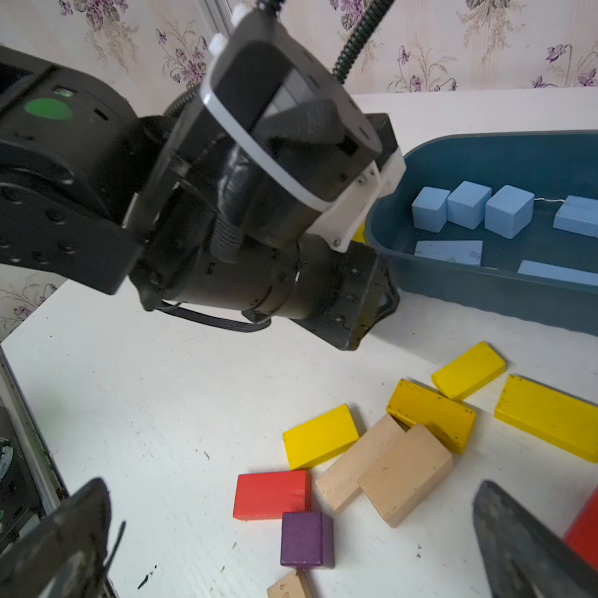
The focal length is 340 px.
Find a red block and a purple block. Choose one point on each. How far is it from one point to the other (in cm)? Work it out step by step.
Red block: at (270, 494), depth ≈ 26.8 cm
Purple block: at (304, 537), depth ≈ 23.2 cm
Gap across the image ≈ 2.7 cm
Depth gap = 26.8 - 23.2 = 3.6 cm
Total distance = √(gap across the image² + depth gap²) = √(2.7² + 3.6²) = 4.5 cm
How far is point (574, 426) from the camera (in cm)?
22.5
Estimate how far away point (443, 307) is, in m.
0.326
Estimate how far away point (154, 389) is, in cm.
39.6
